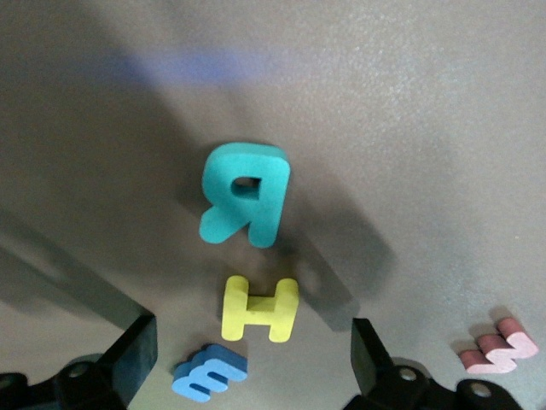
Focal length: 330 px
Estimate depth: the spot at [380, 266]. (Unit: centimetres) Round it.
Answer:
13 centimetres
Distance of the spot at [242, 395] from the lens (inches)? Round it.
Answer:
7 inches
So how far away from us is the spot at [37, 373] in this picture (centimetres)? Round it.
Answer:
16 centimetres
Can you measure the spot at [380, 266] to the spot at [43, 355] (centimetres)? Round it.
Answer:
16 centimetres
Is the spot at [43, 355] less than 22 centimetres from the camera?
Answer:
yes
